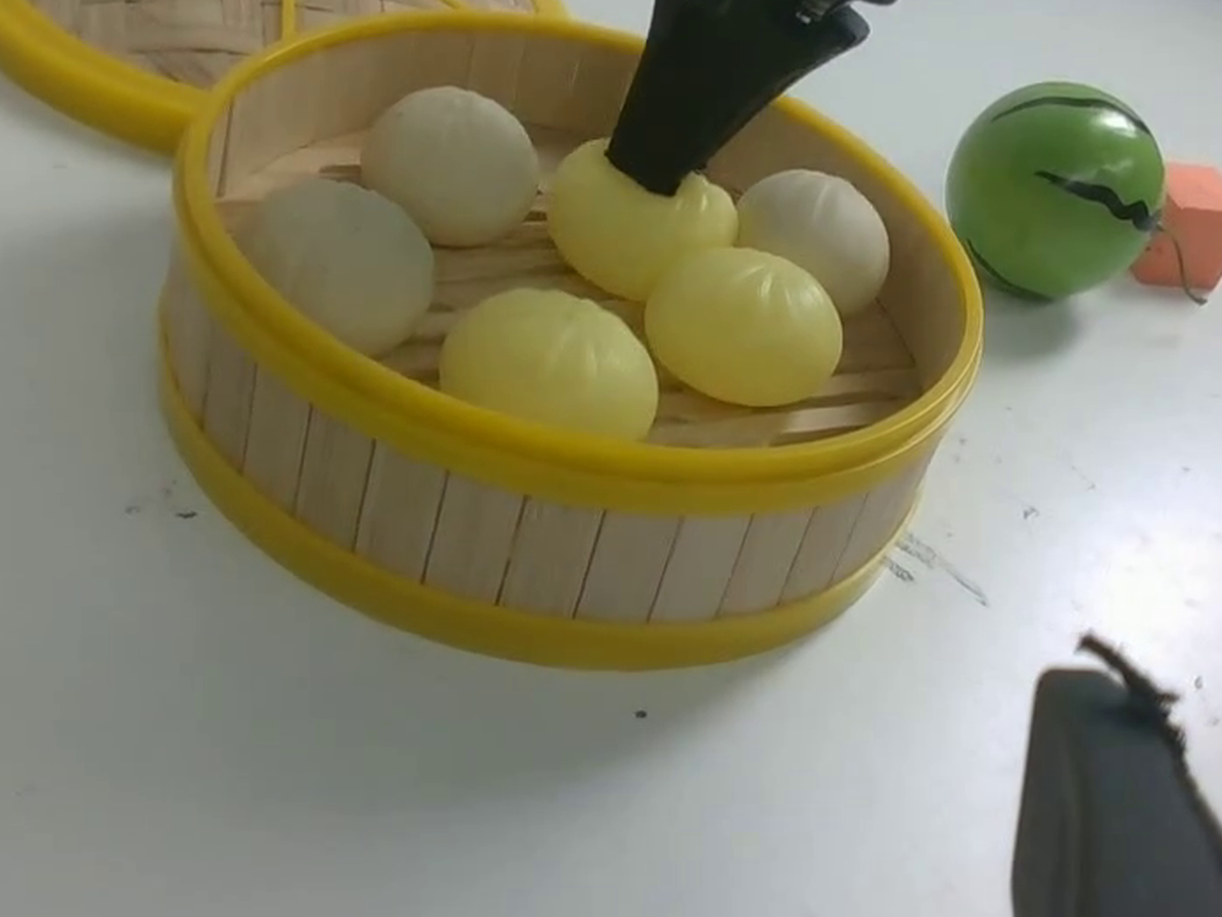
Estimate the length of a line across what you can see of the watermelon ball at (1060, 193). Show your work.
Physical size: about 7.3 cm
Edges: (999, 101), (1115, 275)
Size in the image = sqrt((1115 - 999)^2 + (275 - 101)^2) = 209 px
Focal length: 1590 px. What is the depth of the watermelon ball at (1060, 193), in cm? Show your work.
Depth = focal length * physical size / size in the image = 1590 * 7.3 / 209 = 55.5 cm
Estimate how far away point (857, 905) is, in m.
0.352
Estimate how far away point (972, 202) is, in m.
0.563
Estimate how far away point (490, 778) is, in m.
0.355
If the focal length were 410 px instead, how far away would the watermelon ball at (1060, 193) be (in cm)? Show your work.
Depth = focal length * physical size / size in the image = 410 * 7.3 / 209 = 14.3 cm
